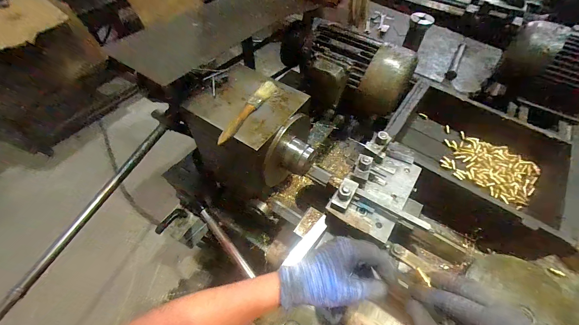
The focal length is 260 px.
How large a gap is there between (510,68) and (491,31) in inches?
11.34

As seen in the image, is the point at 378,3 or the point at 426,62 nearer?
the point at 426,62

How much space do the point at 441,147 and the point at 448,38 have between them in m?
0.44

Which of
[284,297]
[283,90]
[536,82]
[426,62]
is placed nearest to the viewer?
[284,297]

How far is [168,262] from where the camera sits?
1347mm

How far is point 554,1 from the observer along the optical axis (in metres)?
0.87

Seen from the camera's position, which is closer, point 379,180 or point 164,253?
point 379,180

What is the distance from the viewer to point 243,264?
0.45m

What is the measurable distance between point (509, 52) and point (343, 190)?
0.72 meters

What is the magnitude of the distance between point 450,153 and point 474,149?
0.07 metres

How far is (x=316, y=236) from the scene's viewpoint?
1.485ft

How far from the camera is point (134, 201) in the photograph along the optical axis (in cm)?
138.3

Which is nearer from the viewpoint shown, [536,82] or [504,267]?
[504,267]

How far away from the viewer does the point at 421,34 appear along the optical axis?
84.1 cm

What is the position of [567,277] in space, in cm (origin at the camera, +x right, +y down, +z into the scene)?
(62.7, 26.1, 59.4)

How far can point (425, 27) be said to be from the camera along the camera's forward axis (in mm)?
808

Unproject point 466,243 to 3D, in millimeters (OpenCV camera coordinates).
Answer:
(421, 193, 625)

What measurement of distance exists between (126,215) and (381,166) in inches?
54.51

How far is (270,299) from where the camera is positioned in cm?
30.3

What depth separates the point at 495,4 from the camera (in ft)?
2.93

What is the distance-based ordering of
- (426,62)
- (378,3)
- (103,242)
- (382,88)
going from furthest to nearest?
(103,242) → (378,3) → (426,62) → (382,88)

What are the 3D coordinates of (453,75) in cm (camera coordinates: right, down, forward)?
(49.5, -26.1, 79.1)

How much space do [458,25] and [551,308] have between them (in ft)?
3.31
